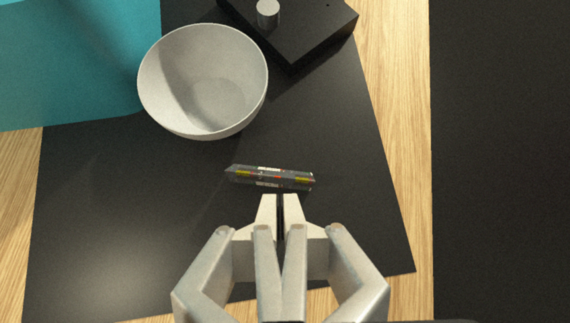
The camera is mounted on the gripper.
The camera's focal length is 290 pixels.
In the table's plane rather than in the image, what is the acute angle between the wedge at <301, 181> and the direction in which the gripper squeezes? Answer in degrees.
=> 8 deg
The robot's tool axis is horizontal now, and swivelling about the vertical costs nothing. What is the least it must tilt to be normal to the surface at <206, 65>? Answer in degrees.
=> 39 deg
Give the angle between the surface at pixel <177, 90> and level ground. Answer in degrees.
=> 49 deg
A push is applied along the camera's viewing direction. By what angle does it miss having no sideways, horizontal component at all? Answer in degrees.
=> 18 deg
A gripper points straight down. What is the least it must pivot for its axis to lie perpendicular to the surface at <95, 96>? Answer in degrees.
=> 90 deg
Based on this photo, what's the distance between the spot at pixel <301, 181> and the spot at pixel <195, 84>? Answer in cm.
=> 20.9 cm
